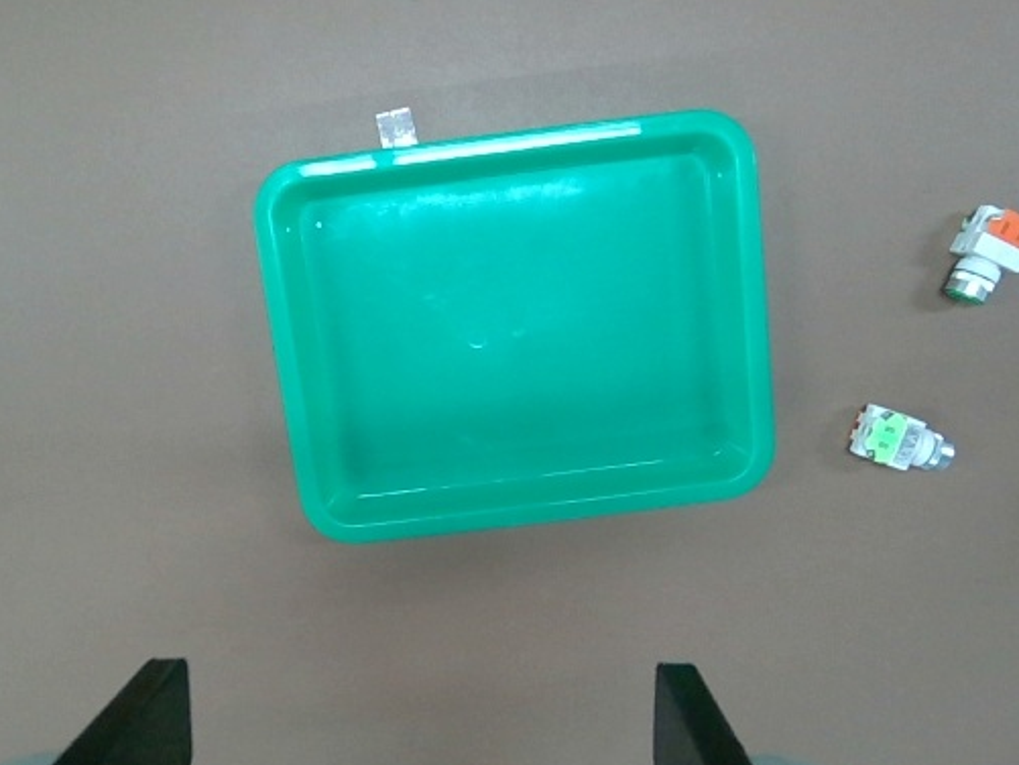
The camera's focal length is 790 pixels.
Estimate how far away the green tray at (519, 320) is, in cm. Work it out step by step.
Physical size ≈ 33.0 cm
Edges: (278, 357), (764, 298)
Size in the image = √((764 - 278)² + (357 - 298)²) = 490 px
Depth = focal length × physical size / size in the image = 790 × 33.0 / 490 = 53.2 cm
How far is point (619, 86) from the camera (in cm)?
53.2
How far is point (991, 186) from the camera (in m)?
0.54
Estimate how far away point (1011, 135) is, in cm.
53.6
